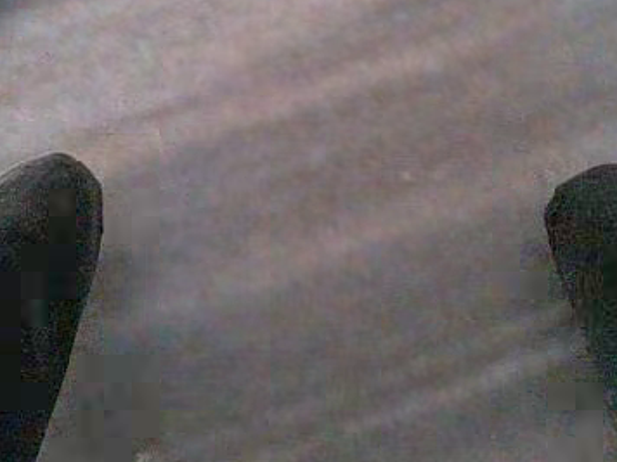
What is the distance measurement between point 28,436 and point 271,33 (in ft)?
0.264

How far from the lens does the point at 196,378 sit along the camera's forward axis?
9.8 centimetres

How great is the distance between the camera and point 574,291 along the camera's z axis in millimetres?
96

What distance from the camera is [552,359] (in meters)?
0.101

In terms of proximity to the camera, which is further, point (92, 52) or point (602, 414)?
point (92, 52)

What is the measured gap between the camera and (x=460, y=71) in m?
0.122

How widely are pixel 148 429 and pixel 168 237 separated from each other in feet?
0.092

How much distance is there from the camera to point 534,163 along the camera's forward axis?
0.376 feet

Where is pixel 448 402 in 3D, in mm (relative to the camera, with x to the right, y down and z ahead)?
(18, 23, 98)

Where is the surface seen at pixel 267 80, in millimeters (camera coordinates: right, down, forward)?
(-7, -27, 120)

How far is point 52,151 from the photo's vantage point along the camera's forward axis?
0.369 ft

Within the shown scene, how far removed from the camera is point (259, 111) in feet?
0.385

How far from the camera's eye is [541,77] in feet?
0.402

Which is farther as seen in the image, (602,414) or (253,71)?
(253,71)

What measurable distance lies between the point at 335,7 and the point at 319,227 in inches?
1.82

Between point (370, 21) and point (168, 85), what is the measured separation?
39mm

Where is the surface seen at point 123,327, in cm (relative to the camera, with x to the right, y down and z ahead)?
(-2.7, 1.4, 10.0)

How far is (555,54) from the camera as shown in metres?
0.125

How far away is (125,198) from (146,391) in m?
0.031

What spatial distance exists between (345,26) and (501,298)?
2.22 inches
